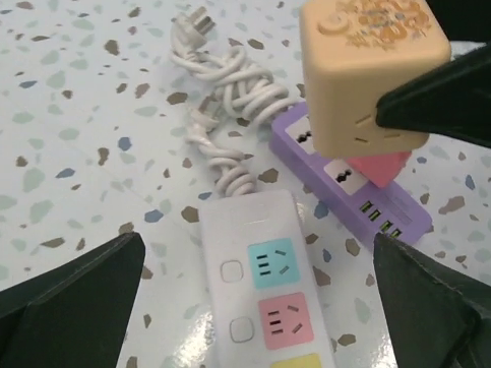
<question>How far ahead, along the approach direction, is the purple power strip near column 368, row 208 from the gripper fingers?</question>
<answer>115 millimetres</answer>
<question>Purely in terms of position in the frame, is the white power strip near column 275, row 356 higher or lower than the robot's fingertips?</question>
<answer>lower</answer>
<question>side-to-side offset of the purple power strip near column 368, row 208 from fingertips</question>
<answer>right 82 millimetres</answer>
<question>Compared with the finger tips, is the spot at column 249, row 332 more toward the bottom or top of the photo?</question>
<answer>bottom</answer>
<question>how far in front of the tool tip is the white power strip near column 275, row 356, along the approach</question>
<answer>6 millimetres</answer>
